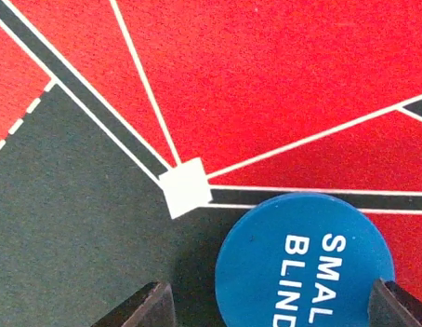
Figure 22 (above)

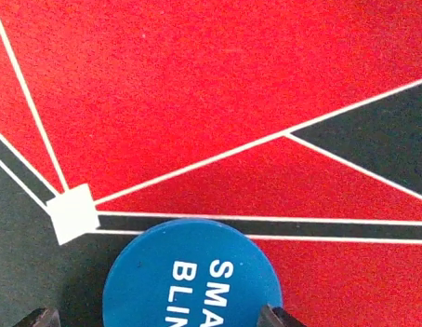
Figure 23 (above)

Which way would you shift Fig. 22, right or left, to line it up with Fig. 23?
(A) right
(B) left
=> (B)
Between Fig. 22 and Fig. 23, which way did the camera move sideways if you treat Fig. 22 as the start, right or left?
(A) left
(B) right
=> (B)
